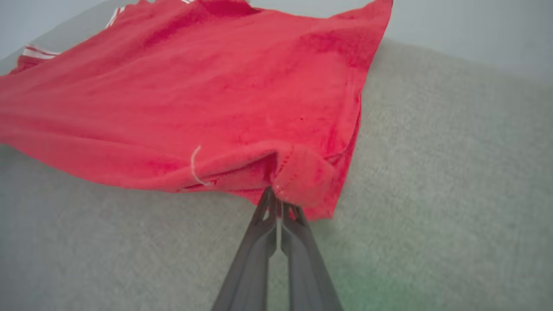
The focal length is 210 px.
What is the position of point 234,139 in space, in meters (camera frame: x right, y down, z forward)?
(-0.030, -0.023, 0.155)

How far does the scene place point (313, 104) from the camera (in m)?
0.172

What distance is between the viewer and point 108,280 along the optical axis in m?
0.133

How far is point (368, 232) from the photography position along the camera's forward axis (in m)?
0.124

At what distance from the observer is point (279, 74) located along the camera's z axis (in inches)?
7.67

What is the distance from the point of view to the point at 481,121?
0.161 m

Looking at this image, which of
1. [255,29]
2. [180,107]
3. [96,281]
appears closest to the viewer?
[96,281]

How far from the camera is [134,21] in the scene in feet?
0.931

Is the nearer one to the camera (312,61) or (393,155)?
(393,155)

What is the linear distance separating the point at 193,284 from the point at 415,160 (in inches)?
6.46

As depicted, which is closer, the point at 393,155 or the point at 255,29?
the point at 393,155

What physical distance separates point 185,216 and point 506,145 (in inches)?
9.24

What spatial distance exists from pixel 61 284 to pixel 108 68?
0.228 meters

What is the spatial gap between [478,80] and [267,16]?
0.788 feet

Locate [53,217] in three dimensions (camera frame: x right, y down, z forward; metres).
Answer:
(-0.180, 0.038, 0.165)

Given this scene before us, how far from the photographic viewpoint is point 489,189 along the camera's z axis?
12.9cm

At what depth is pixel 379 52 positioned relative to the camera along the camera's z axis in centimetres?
22.8

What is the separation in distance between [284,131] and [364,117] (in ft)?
0.224

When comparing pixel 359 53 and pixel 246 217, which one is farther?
pixel 359 53

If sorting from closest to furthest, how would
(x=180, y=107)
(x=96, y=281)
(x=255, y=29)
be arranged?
1. (x=96, y=281)
2. (x=180, y=107)
3. (x=255, y=29)

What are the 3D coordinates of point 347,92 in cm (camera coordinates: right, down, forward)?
(6.0, -6.6, 17.8)

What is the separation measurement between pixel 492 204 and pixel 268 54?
208mm

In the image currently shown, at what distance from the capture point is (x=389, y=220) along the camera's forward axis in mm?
126
